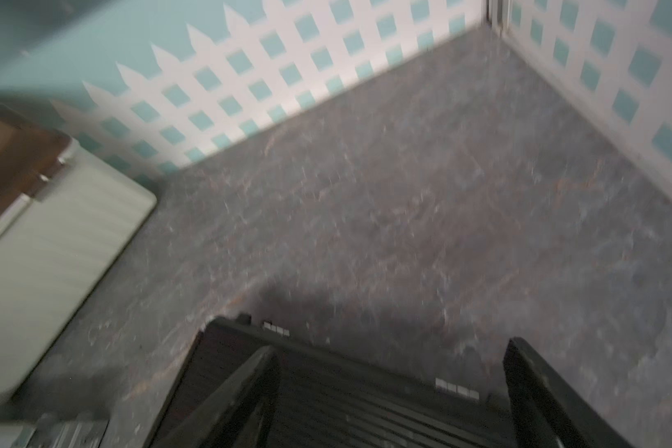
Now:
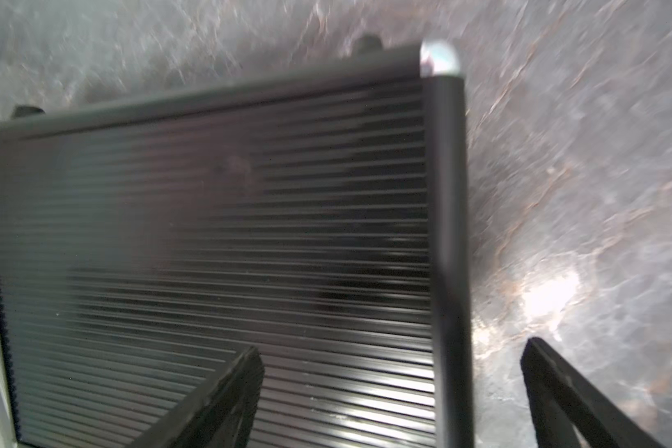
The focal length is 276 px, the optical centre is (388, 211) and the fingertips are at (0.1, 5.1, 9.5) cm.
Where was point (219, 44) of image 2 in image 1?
[369, 303]
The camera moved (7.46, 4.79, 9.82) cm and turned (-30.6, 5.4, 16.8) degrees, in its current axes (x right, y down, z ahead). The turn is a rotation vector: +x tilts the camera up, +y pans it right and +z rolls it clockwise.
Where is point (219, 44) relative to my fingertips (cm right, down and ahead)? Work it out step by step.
Same point in image 1: (369, 303)
Lens distortion: small
With the camera's turn undone = (369, 303) rotated by (30.6, -5.4, -16.8) degrees = (349, 159)
Disparity in x = 349 - 219 = 130 px
Pixels from centre = 349 - 388 = -39 px
Depth = (focal length * move right - pixels from centre * move ahead) / disparity = (276 * 7.46 - (-39) * 9.82) / 130 = (2058.96 - (-382.98)) / 130 = 2441.94 / 130 = 18.8 cm
Right of the camera ~ -11.5 cm
Down from the camera ~ -10.6 cm
Offset = (right, down, depth) - fingertips = (-11.5, -10.6, 18.8) - (0.1, 5.1, 9.5) = (-11.6, -15.7, 9.3) cm
Is that point where the fingertips would close? no
